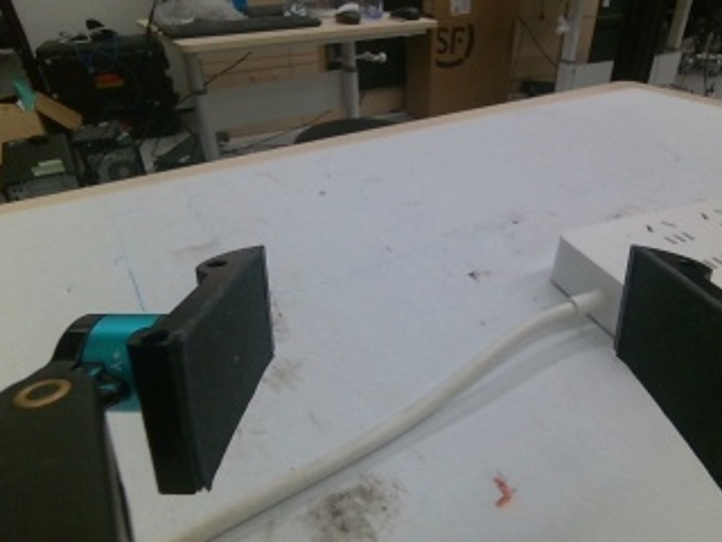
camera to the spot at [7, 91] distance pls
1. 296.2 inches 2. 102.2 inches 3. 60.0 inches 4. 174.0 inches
2
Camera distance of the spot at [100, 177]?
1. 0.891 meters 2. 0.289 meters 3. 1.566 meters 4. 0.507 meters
3
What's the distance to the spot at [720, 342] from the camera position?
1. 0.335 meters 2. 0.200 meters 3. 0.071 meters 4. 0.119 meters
3
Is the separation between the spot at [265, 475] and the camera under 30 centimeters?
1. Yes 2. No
1
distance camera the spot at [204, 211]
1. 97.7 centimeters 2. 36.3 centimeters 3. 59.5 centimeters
2
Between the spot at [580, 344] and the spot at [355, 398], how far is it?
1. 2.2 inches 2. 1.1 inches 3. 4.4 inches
3
